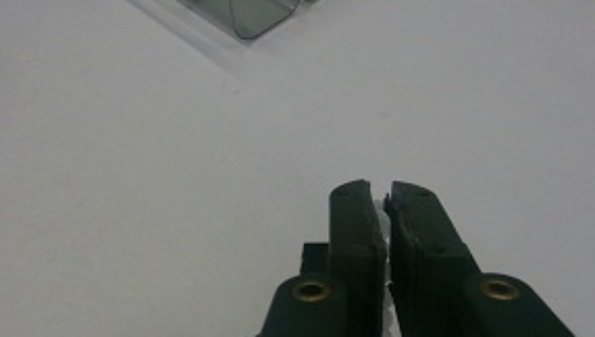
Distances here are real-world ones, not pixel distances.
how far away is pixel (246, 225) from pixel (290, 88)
0.098 metres
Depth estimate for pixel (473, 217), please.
0.224 metres
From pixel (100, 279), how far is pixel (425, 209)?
0.174 metres
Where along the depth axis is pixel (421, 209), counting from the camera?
0.090 metres
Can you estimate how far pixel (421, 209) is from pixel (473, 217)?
0.150 metres
